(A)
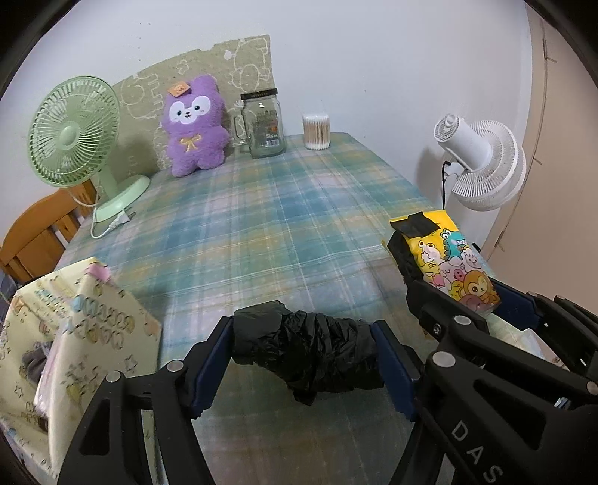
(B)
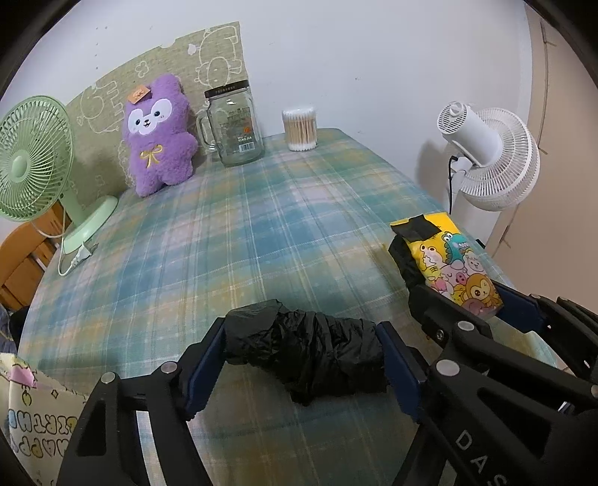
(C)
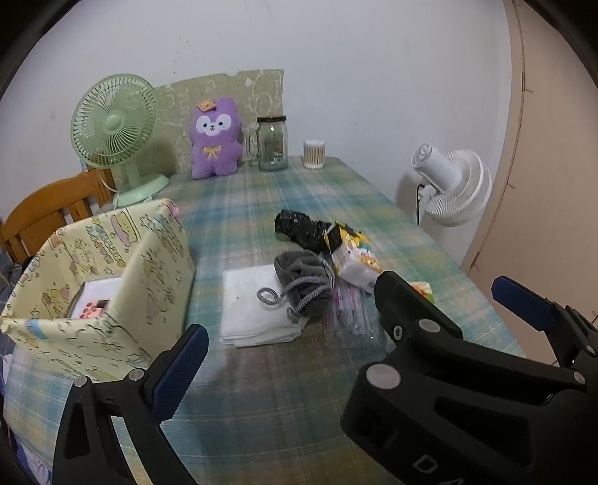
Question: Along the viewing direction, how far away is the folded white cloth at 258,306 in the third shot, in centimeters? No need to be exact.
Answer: 19 centimetres

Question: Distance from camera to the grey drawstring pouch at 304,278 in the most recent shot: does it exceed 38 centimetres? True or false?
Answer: false

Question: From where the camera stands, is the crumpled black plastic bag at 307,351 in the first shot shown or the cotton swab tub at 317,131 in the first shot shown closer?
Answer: the crumpled black plastic bag

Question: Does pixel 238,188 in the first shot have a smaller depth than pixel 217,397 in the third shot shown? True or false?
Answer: false

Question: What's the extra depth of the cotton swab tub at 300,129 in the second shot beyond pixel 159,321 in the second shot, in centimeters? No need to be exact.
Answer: 17 centimetres

